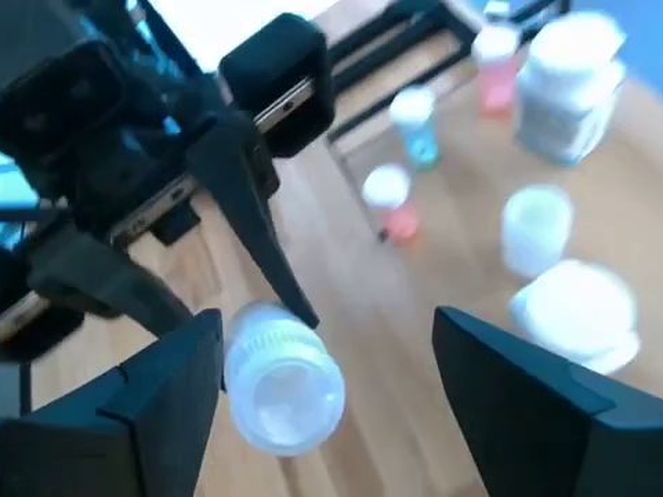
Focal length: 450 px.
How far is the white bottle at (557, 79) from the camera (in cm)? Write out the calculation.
Actual size ≈ 5.5 cm
Edges: (522, 67), (615, 100)
Apparent size = √((615 - 522)² + (100 - 67)²) = 99 px
Depth = focal length · actual size / apparent size = 450 · 5.5 / 99 = 25.0 cm
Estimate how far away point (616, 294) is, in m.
0.18
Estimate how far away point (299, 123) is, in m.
0.19
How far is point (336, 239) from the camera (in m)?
0.52
